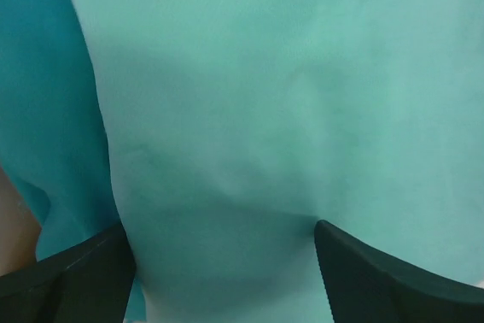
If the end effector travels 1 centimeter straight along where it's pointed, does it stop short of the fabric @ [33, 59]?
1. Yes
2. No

1. Yes

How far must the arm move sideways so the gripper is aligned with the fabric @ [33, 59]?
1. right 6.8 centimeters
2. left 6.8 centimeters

2. left 6.8 centimeters

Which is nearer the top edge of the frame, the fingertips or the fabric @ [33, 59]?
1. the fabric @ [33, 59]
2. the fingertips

1. the fabric @ [33, 59]

